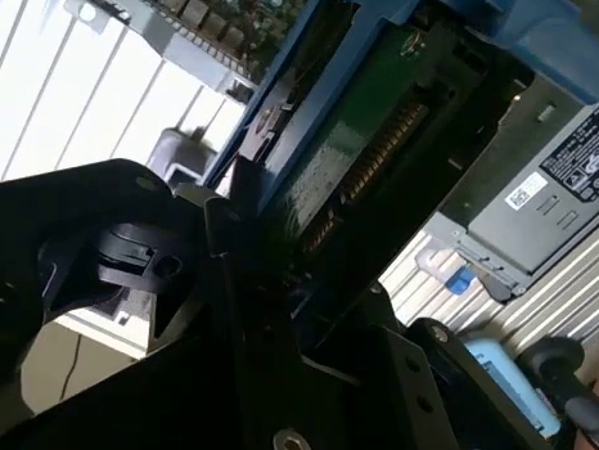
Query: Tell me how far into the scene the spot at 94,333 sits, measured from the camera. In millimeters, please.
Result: approx. 578 millimeters
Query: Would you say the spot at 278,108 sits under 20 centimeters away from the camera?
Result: yep
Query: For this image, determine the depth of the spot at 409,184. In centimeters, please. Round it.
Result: approx. 10 centimeters
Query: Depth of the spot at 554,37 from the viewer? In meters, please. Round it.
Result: approx. 0.08 meters
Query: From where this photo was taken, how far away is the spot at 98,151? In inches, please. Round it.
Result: approx. 19 inches
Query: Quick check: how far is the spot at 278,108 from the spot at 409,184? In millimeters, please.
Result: approx. 71 millimeters
